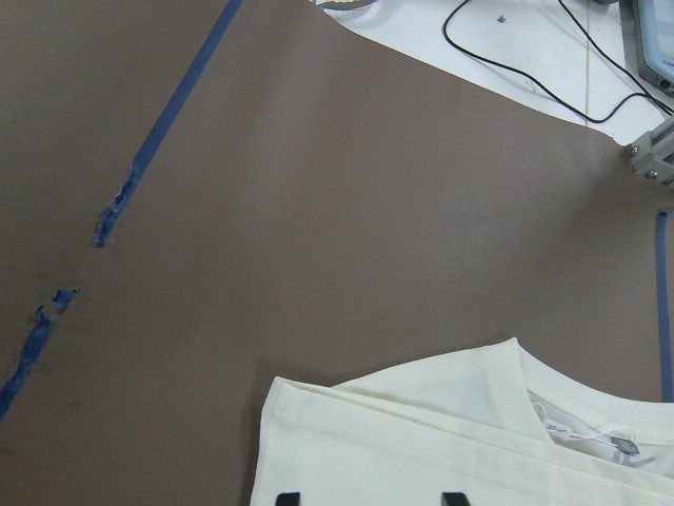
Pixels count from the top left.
The distance between the lens and the surface at (460, 339) is 12.7 inches.
The surface at (650, 486) sits 12.5 inches from the camera.
The Euclidean distance from the surface at (472, 420) to the surface at (582, 235) measures 7.3 inches.
A straight line from the surface at (36, 438) to the surface at (650, 486) would be 14.3 inches long.
The distance separating the surface at (471, 71) and the surface at (460, 339) is roughly 15.7 inches.
By my estimate, the surface at (191, 67) is 14.0 inches from the camera.
